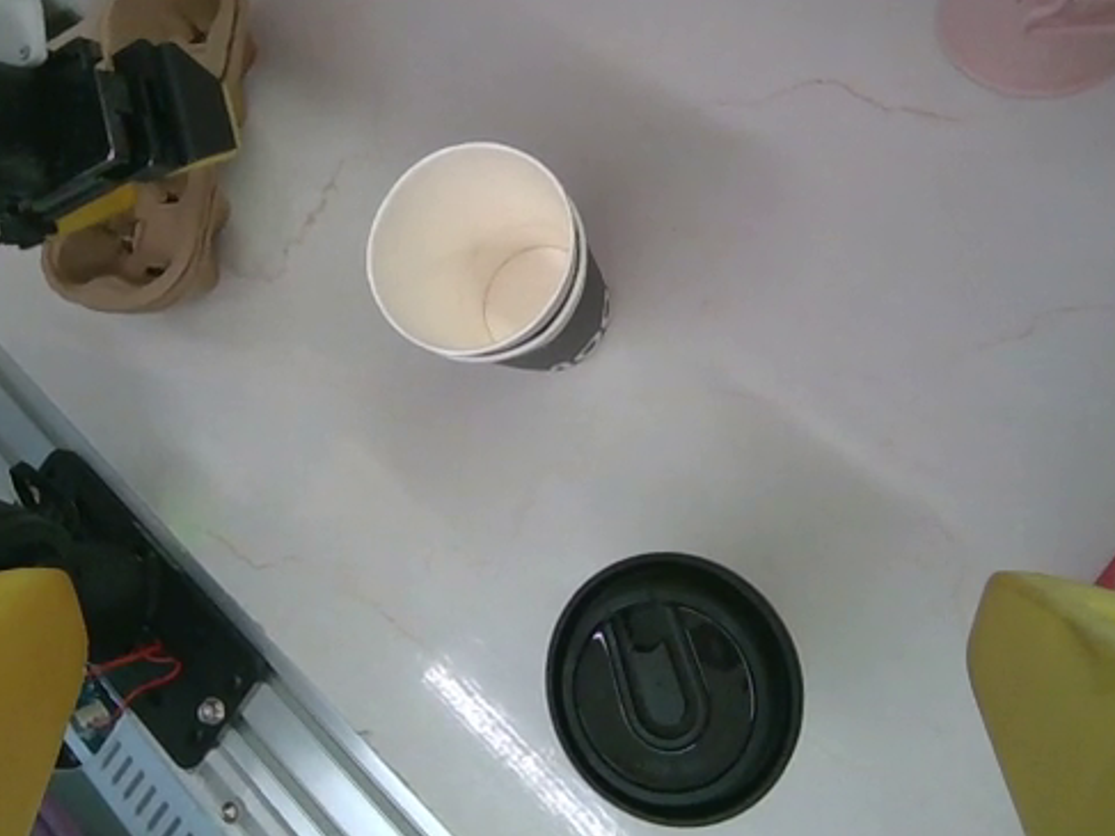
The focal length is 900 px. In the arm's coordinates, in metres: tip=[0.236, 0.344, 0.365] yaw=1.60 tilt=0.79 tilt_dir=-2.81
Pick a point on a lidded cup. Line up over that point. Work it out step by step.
Lidded cup: at (676, 685)
Where the gripper would land: (725, 574)
Error right in the image ≈ -0.017 m
Error up in the image ≈ -0.036 m
Image right, in the arm's axes = (cos(yaw), sin(yaw)) = (cos(1.60), sin(1.60)) = (-0.029, 1.000)
Image up, in the arm's axes = (-sin(yaw), cos(yaw)) = (-1.000, -0.029)
Move = error right * image right + error up * image up = -0.017 * (-0.029, 1.000) + (-0.036) * (-1.000, -0.029) = (0.036, -0.016) m
Goal = tip + move = (0.236, 0.344) + (0.036, -0.016) = (0.272, 0.328) m
Distance to move = sqrt(0.036^2 + (-0.016)^2) = 0.039 m
Lined up already (within 0.02 m)? 0.039 >= 0.02, so no
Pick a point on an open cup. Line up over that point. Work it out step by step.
Open cup: at (470, 255)
Where the gripper would land: (725, 574)
Error right in the image ≈ -0.118 m
Error up in the image ≈ 0.147 m
Image right, in the arm's axes = (cos(yaw), sin(yaw)) = (cos(1.60), sin(1.60)) = (-0.029, 1.000)
Image up, in the arm's axes = (-sin(yaw), cos(yaw)) = (-1.000, -0.029)
Move = error right * image right + error up * image up = -0.118 * (-0.029, 1.000) + 0.147 * (-1.000, -0.029) = (-0.144, -0.122) m
Goal = tip + move = (0.236, 0.344) + (-0.144, -0.122) = (0.092, 0.222) m
Distance to move = sqrt((-0.144)^2 + (-0.122)^2) = 0.189 m
Lined up already (within 0.02 m)? 0.189 >= 0.02, so no
